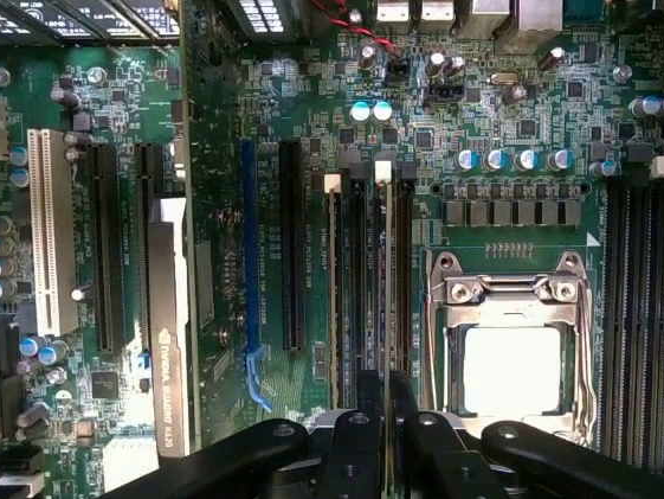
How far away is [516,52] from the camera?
0.195m

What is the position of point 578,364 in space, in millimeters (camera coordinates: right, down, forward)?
(110, 51, 203)

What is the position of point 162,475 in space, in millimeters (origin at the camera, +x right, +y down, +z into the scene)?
(-30, 40, 84)

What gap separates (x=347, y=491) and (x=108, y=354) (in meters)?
0.170

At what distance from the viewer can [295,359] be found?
0.211 m

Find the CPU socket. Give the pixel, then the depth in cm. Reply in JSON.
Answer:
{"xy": [511, 350], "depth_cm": 20.1}

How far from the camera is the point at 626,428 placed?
208mm

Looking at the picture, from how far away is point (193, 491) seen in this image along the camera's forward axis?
0.081m

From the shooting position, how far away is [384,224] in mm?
201

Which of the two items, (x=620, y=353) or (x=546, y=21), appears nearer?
(x=546, y=21)

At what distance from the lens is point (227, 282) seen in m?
0.170

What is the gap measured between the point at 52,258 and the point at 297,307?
0.103 m

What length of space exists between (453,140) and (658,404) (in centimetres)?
15.3

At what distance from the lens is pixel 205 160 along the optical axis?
0.482ft

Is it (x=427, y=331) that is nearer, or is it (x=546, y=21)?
(x=546, y=21)

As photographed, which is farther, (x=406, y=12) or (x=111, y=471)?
(x=111, y=471)

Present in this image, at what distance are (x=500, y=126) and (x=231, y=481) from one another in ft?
0.575

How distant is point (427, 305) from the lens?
0.205 metres
